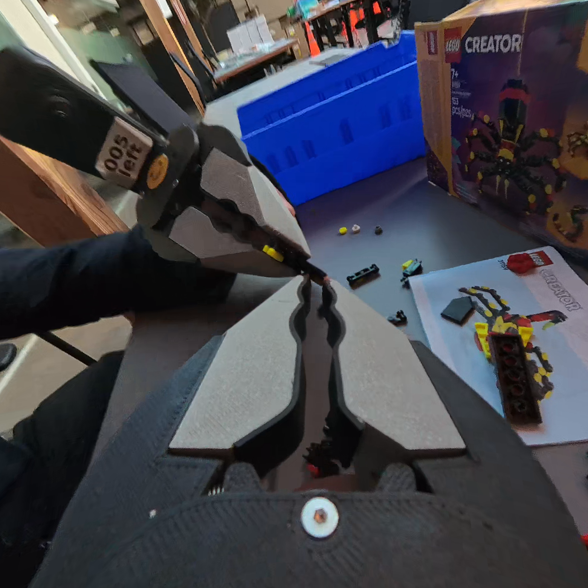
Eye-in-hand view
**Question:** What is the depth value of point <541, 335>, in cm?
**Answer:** About 17.0 centimetres.

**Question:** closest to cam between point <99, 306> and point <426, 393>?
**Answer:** Pretty sure it's point <426, 393>.

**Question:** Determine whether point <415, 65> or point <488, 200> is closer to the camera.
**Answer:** Point <488, 200> is the nearer one.

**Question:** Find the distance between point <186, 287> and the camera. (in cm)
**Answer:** About 33.8 centimetres.

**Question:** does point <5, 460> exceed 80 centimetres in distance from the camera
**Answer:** no

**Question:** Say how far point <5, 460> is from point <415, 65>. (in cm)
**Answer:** I'd say 62.0 centimetres.

